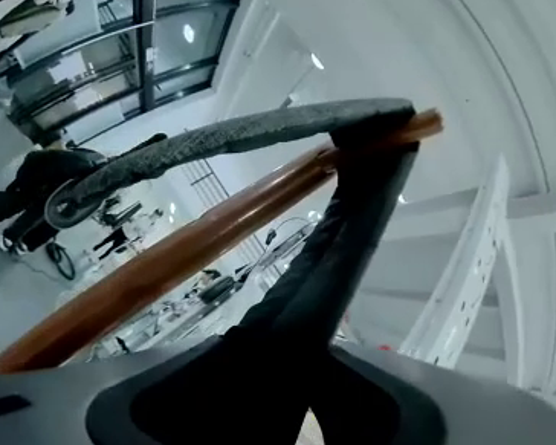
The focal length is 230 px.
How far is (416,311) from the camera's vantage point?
0.496m

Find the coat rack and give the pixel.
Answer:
(164,265)

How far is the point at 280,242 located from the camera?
0.749 meters

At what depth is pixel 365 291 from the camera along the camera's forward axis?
60.7 cm

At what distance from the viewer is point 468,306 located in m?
0.174

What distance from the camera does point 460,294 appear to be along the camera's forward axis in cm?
17.1

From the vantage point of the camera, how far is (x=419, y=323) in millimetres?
178
